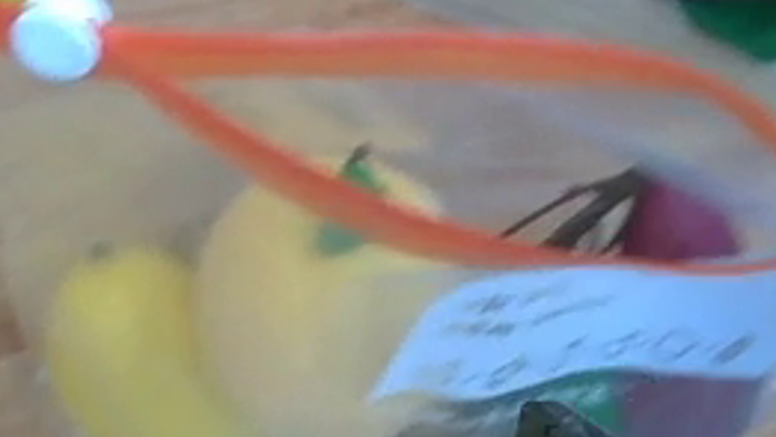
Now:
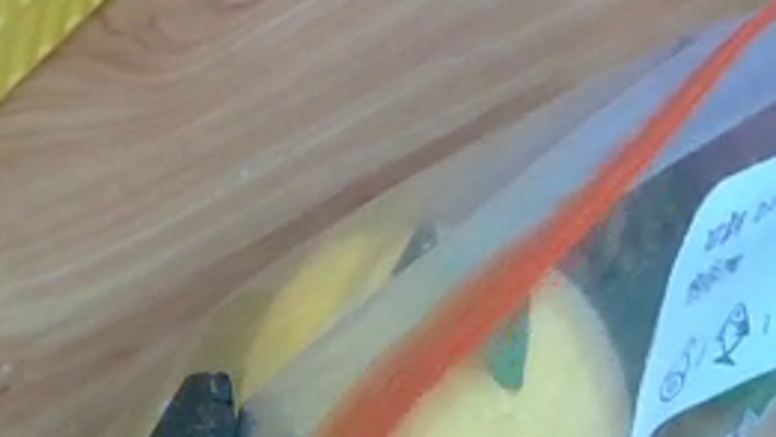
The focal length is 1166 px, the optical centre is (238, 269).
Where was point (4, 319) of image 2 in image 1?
out of view
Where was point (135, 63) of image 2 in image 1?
out of view
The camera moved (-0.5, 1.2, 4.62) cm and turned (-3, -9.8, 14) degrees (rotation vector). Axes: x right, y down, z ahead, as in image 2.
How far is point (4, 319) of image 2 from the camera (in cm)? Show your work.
Same point in image 1: out of view, so can't triangulate
Depth by eye ≈ 36.7 cm
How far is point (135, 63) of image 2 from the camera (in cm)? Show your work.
Same point in image 1: out of view, so can't triangulate
Depth by eye ≈ 40.9 cm
